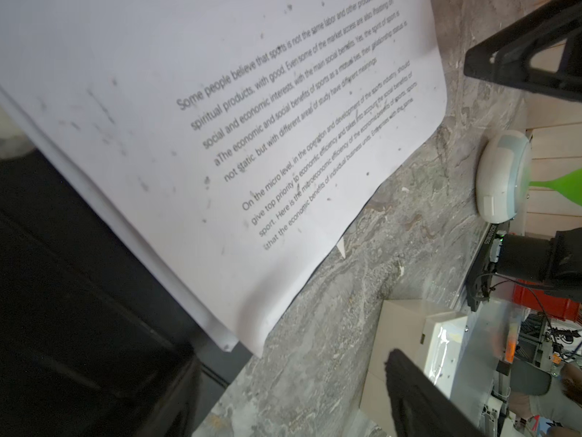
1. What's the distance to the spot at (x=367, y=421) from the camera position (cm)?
20.4 centimetres
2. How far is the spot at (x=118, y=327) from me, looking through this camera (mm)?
78 millimetres
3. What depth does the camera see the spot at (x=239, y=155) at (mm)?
95 millimetres
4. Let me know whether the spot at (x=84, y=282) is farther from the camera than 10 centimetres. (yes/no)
no
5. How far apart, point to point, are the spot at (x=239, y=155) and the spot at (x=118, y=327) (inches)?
2.7 inches
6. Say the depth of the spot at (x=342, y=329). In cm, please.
16.2 centimetres
